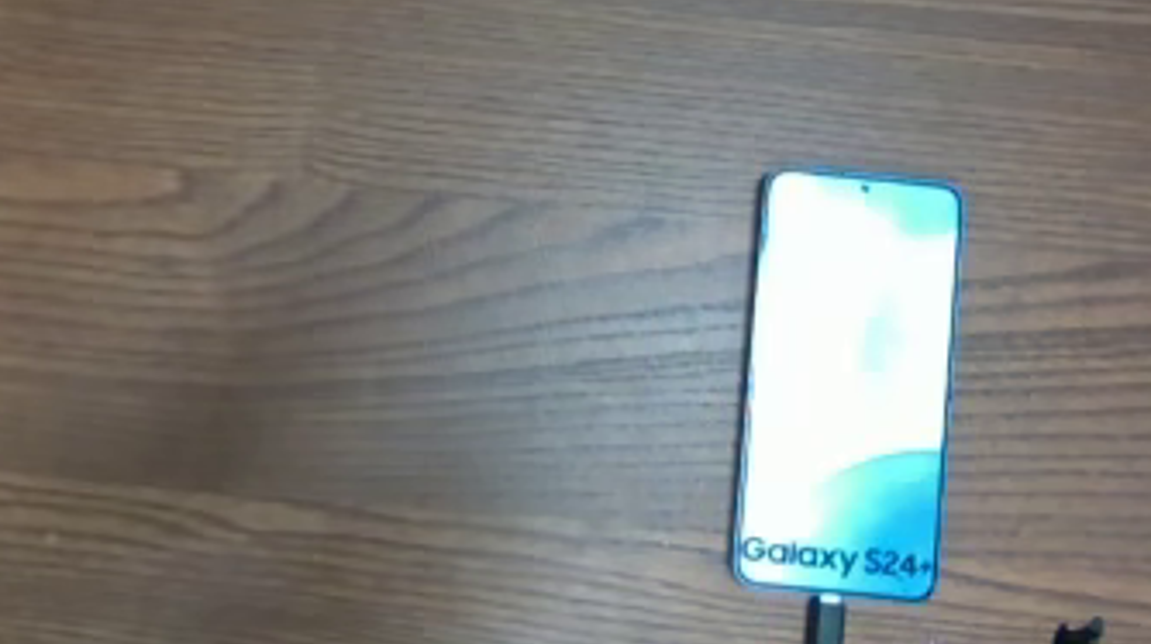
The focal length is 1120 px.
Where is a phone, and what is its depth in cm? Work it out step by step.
Location: (856, 260)
Edges: (834, 590), (866, 178)
Apparent size = √((866 - 834)² + (590 - 178)²) = 413 px
Physical size ≈ 15.5 cm
Distance from the camera = focal length · physical size / apparent size = 1120 · 15.5 / 413 = 42.0 cm
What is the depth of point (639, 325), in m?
0.429
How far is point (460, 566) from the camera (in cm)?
42.3
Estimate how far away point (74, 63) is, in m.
0.439
